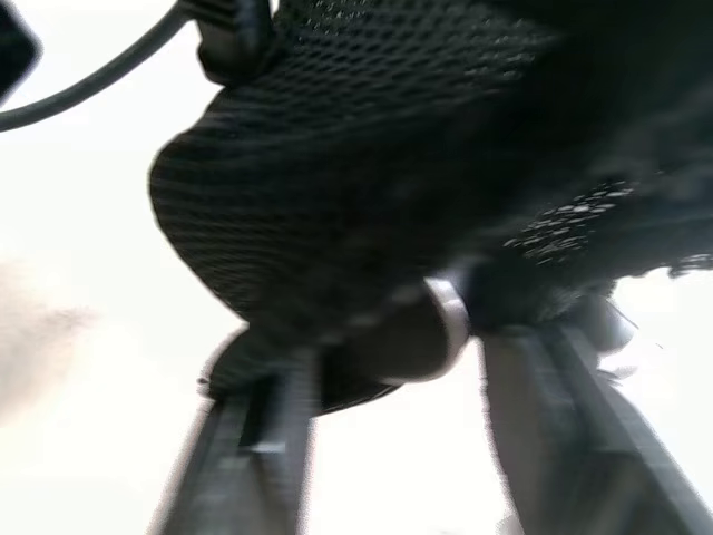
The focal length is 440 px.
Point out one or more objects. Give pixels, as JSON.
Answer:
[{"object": "black drawstring pouch", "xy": [368, 145]}]

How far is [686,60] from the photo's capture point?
0.045 m

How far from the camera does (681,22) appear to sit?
0.044 meters

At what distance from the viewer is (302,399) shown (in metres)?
0.070

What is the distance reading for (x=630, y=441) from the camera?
0.187 feet

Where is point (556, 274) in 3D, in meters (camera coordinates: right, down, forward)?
(0.029, 0.001, 0.062)

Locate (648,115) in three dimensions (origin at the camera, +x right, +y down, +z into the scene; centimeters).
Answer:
(3.3, -1.7, 4.7)

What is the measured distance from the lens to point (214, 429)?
63 millimetres

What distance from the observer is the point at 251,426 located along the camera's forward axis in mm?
63

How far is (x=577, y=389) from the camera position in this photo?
65mm

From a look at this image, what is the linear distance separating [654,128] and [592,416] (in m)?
0.039

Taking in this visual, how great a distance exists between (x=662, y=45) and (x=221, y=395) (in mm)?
73

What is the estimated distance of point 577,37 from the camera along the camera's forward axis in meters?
0.050
